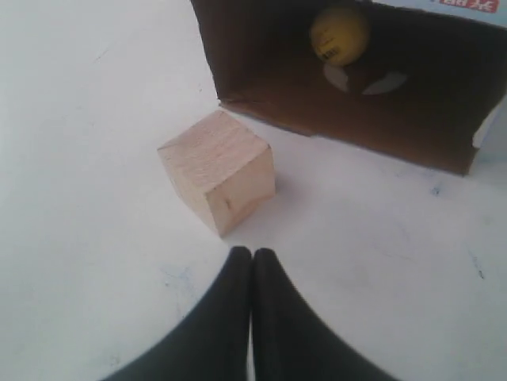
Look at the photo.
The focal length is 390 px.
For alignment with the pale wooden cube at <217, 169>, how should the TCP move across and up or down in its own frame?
2.2 centimeters left and 2.0 centimeters down
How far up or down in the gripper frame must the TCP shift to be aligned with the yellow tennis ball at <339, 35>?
6.4 centimeters up
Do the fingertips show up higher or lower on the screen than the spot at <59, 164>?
Lower
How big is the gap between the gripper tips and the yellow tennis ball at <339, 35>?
Roughly 33.9 centimeters
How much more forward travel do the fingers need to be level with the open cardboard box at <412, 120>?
Roughly 25.0 centimeters
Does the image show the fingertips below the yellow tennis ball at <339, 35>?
Yes
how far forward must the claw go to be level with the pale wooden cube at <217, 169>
Roughly 15.5 centimeters
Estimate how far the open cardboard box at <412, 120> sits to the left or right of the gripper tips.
14.9 centimeters right
